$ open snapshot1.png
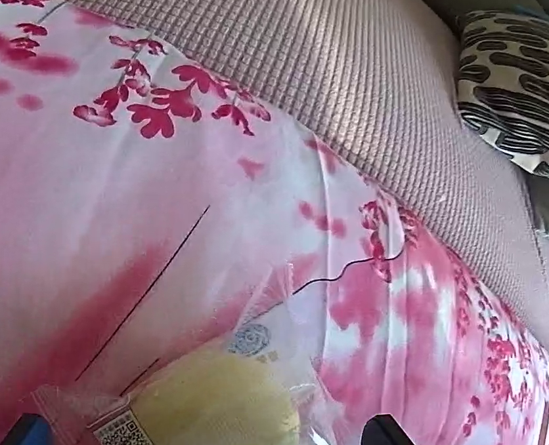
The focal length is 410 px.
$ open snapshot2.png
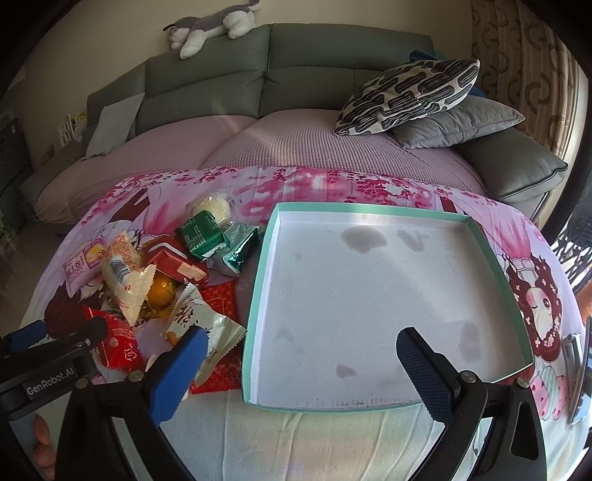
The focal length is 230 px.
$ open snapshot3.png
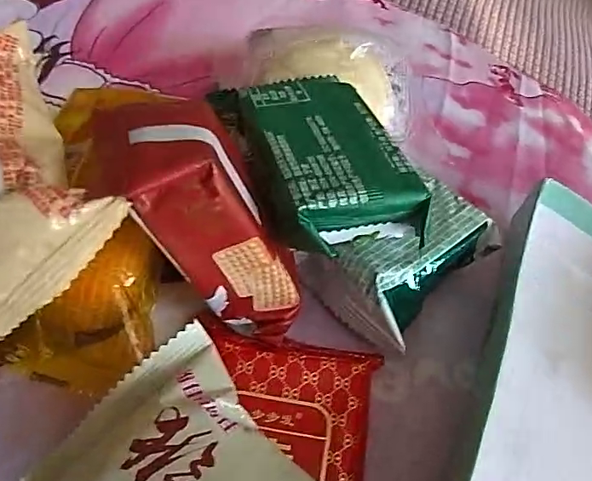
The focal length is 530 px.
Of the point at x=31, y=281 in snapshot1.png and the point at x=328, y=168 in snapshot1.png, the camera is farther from the point at x=328, y=168 in snapshot1.png.
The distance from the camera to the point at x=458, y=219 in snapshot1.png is 33cm.
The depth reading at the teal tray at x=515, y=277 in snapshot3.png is 17cm.
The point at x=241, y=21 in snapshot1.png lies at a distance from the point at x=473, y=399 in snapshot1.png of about 31cm.
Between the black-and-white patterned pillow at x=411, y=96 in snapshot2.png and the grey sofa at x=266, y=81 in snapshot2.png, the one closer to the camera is the black-and-white patterned pillow.
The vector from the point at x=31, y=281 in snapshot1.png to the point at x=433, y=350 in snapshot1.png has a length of 22cm.
